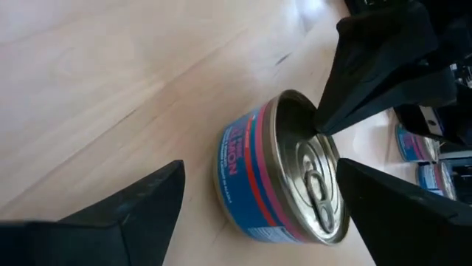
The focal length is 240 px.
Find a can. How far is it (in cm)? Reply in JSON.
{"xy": [277, 189], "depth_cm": 11.4}
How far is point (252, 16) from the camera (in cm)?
21.3
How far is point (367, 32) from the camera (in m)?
0.161
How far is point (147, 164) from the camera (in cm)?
11.9
